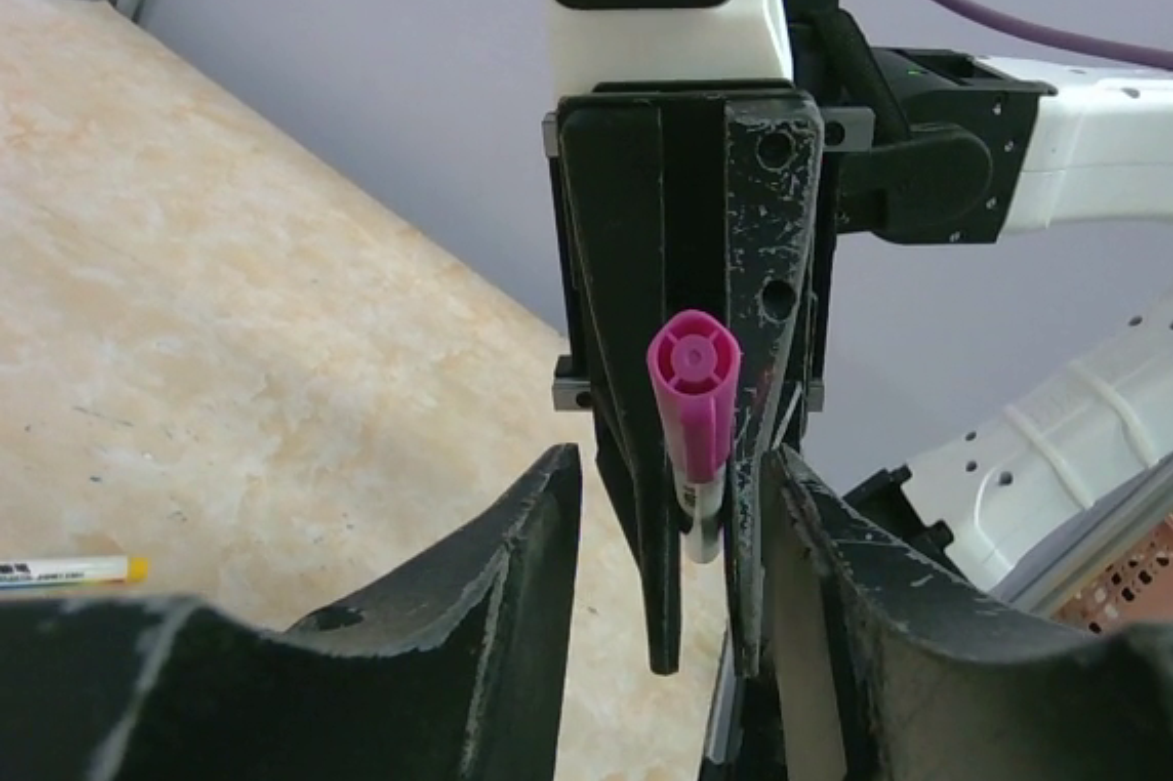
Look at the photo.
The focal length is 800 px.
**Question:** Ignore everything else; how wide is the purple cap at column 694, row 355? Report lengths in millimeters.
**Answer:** 11 mm

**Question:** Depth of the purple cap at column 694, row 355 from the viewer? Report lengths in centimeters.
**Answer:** 10.9 cm

